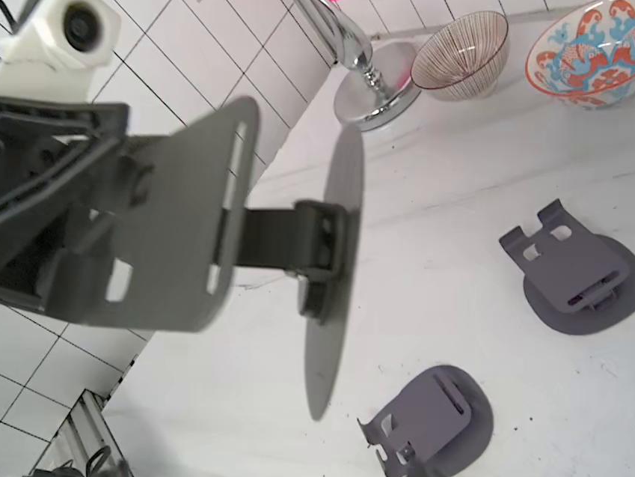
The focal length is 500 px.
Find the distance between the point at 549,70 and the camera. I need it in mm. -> 528mm
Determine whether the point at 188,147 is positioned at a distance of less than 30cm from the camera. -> Yes
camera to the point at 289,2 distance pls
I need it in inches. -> 35.0in
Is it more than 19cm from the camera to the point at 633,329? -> Yes
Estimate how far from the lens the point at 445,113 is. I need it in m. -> 0.642m
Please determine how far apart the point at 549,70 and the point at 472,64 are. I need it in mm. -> 119mm
